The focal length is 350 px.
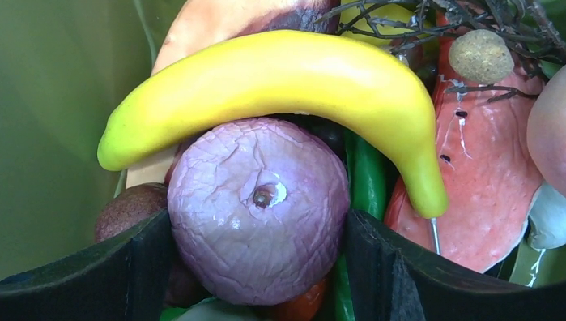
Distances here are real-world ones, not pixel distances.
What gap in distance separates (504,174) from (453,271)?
0.096 meters

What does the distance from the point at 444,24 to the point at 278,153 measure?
0.080m

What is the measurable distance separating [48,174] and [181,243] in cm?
7.4

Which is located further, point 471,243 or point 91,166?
point 91,166

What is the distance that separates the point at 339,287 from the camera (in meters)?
0.160

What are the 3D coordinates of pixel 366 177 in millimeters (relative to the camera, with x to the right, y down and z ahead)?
(37, 8, 157)

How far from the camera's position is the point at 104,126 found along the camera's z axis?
176mm

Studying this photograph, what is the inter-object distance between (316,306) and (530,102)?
13.4cm

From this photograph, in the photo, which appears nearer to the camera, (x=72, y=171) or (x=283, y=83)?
(x=283, y=83)

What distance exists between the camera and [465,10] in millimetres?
121

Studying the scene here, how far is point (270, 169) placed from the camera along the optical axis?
0.126 metres

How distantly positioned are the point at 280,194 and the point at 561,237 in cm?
14.9

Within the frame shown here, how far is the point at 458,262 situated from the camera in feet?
0.476

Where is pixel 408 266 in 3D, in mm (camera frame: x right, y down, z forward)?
(30, 25, 83)

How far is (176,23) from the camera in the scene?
0.554 ft

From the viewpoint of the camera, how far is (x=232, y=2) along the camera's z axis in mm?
160

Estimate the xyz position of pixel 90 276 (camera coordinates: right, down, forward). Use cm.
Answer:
(-4.3, 2.6, 7.6)

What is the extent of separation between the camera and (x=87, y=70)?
157 millimetres

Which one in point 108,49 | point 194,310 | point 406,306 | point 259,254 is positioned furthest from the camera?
point 108,49

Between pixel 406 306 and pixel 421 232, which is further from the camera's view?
pixel 421 232

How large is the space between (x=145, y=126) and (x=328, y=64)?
0.079 metres

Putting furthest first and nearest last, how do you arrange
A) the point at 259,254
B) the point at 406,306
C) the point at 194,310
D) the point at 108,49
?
1. the point at 108,49
2. the point at 194,310
3. the point at 259,254
4. the point at 406,306

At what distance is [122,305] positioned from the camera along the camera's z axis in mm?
89
